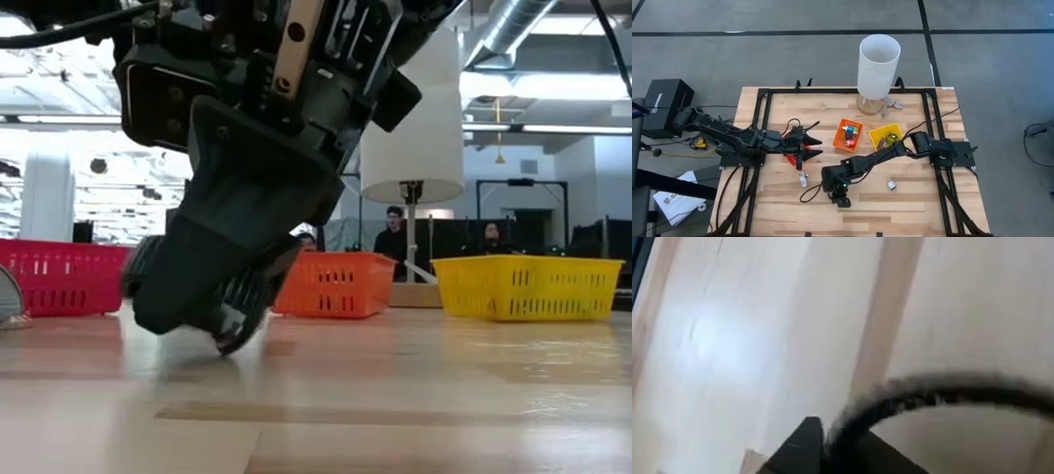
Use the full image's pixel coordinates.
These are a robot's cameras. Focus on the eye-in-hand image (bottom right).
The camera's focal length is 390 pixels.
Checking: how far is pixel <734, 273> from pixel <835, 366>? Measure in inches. 2.6
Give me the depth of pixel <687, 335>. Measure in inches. 6.6
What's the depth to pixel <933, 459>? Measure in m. 0.111
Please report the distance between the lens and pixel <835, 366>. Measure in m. 0.132
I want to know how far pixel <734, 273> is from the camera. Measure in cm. 16.1
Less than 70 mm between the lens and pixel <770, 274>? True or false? false
